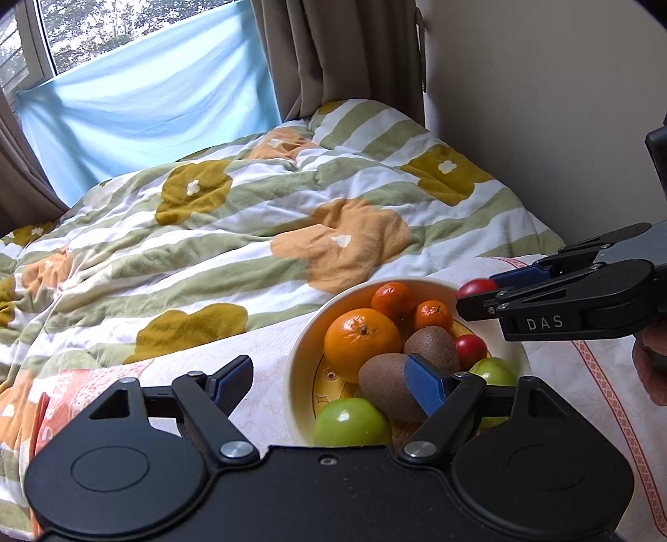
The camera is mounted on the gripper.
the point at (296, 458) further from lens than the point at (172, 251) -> no
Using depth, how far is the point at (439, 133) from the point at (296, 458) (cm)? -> 133.2 cm
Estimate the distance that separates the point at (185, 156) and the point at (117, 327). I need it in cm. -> 76.2 cm
